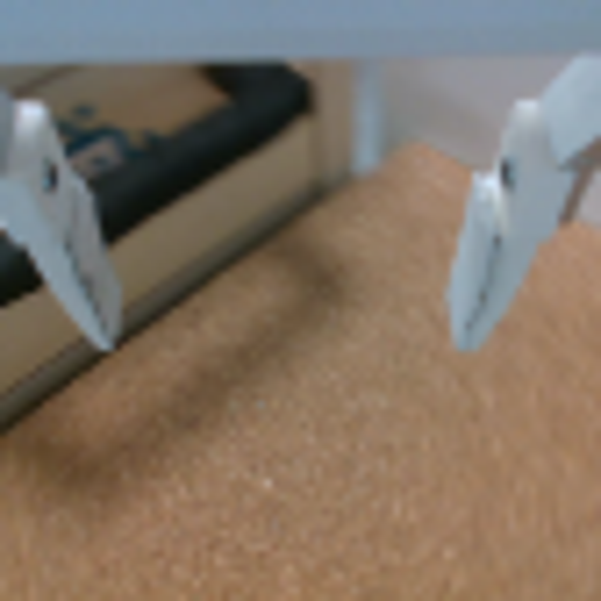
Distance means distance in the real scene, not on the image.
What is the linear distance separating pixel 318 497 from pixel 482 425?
0.333 ft

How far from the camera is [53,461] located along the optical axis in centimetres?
43.4

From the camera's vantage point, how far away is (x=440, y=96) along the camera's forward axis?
0.568m

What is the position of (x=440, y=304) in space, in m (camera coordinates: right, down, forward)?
(0.086, 0.001, 0.489)

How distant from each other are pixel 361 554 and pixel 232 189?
255 millimetres

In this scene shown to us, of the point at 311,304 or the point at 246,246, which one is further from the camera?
the point at 246,246

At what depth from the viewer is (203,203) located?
501 millimetres

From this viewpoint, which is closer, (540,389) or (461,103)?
(540,389)

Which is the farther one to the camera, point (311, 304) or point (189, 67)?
point (311, 304)

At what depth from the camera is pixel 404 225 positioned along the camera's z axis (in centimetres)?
54.2

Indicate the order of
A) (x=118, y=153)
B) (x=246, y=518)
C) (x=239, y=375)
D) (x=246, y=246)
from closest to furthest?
(x=246, y=518) < (x=118, y=153) < (x=239, y=375) < (x=246, y=246)

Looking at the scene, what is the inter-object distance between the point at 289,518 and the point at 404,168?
300 millimetres

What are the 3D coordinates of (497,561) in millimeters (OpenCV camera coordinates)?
(93, 128, 374)

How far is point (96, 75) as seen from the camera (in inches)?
15.33

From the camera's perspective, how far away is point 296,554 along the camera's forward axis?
0.386 meters

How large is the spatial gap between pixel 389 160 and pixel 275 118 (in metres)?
0.225

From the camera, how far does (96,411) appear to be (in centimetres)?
45.5

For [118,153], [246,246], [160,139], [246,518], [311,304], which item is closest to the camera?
[160,139]

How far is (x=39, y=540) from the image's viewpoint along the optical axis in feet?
1.321

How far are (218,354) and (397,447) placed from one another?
13.0 cm

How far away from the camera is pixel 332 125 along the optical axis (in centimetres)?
55.1

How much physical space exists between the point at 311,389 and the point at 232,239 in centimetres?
14.2

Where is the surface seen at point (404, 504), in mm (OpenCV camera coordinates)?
(51, 107, 398)
